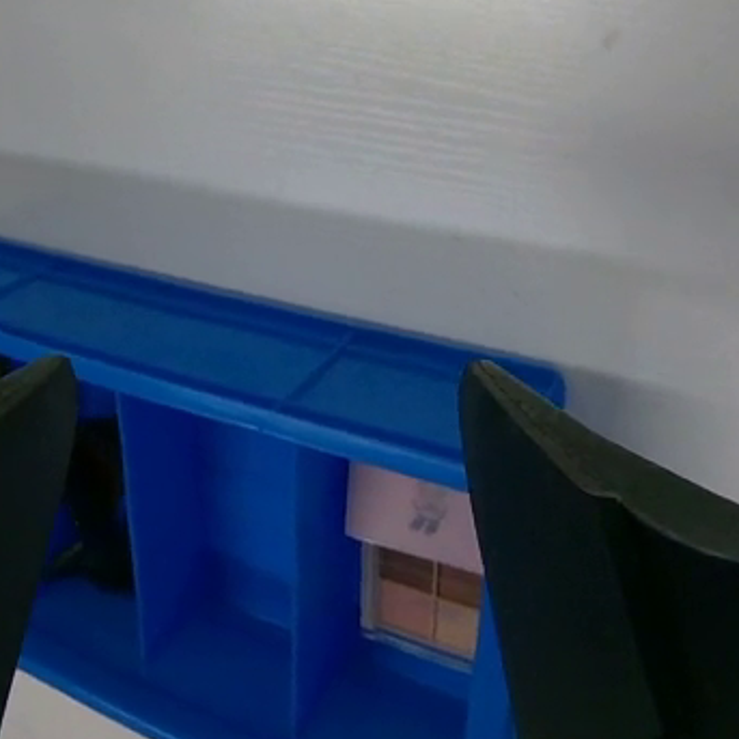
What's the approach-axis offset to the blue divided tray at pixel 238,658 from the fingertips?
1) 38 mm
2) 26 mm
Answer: 1
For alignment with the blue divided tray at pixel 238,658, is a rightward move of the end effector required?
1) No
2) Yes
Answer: 1
